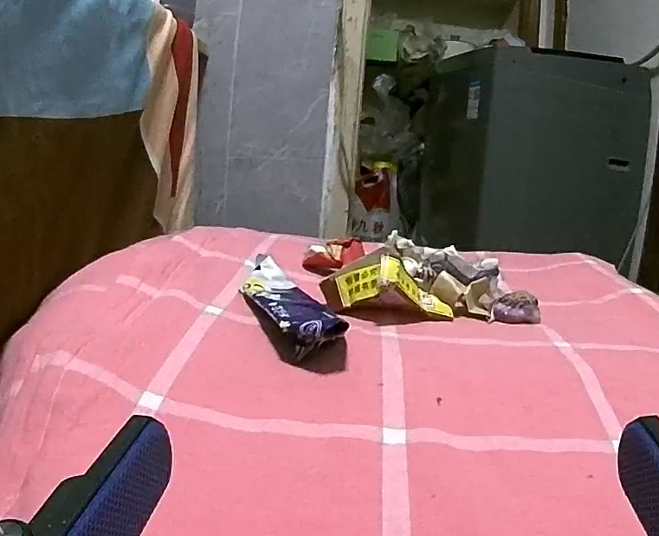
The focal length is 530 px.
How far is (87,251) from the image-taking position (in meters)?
0.42

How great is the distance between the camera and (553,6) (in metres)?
1.79

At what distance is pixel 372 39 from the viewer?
1.84 metres

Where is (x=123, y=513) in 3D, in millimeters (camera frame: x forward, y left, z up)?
(90, 41, -47)

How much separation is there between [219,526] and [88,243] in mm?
326

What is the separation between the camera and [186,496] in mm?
169

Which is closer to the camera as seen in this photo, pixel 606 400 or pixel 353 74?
pixel 606 400

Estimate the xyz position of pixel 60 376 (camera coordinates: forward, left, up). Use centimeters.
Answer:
(21.2, 12.1, -4.7)

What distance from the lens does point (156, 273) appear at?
0.34 meters

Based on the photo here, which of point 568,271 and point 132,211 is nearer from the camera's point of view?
point 568,271

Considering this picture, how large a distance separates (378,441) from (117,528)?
0.14 metres

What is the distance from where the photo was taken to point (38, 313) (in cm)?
28.9

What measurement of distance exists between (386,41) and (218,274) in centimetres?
172.1

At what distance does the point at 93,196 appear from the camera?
0.41 meters

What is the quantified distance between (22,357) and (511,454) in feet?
0.78

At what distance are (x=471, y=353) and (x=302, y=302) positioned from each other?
10.3 centimetres

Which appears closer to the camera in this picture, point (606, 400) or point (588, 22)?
point (606, 400)

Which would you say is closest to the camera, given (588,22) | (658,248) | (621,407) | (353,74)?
(621,407)

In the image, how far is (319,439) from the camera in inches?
8.14

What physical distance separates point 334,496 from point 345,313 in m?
0.18

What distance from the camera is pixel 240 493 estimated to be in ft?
0.57

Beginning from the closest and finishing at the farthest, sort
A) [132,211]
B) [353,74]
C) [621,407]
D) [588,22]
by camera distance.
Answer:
1. [621,407]
2. [132,211]
3. [353,74]
4. [588,22]

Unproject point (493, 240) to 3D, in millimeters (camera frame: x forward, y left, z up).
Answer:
(1243, -395, 67)
